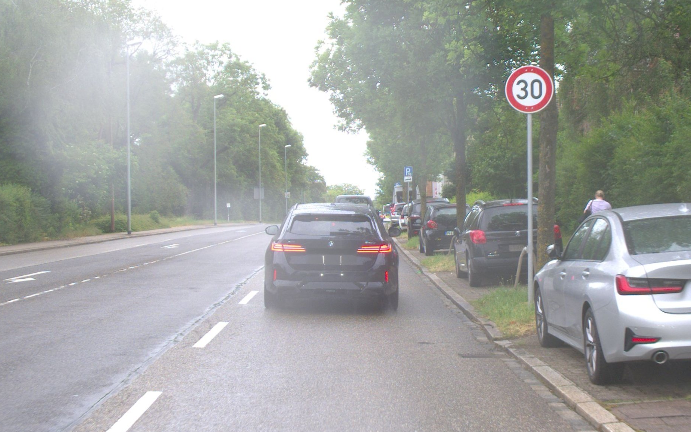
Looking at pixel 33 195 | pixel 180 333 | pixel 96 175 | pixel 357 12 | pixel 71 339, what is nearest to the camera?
pixel 71 339

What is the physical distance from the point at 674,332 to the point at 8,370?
19.1 ft

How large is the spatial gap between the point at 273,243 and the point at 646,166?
39.9ft

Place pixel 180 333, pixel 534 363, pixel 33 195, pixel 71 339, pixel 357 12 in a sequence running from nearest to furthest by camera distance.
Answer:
pixel 534 363
pixel 71 339
pixel 180 333
pixel 357 12
pixel 33 195

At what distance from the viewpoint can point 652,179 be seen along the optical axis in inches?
1073

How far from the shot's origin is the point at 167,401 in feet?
31.8

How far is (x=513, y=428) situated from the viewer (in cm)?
886

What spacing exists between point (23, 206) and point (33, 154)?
23.1ft

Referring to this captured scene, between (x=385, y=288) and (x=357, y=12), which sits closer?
(x=385, y=288)

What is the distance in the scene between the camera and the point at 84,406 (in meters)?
9.62

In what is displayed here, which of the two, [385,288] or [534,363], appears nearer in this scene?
[534,363]

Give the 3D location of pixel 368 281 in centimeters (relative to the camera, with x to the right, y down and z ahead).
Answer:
(30, 85, 1685)

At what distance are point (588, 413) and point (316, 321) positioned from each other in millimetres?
7581

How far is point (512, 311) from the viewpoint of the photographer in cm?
1613

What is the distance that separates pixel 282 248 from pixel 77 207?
4385 centimetres

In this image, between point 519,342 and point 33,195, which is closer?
point 519,342

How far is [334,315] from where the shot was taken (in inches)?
670

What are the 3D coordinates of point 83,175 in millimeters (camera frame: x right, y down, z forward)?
(-12244, -1873, 59813)

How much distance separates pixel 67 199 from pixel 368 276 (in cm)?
4306

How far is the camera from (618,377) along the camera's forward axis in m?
9.83

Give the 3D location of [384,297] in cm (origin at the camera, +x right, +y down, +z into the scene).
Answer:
(52, 108, 1696)

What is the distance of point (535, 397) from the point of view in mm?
10158

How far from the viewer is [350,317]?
16864mm
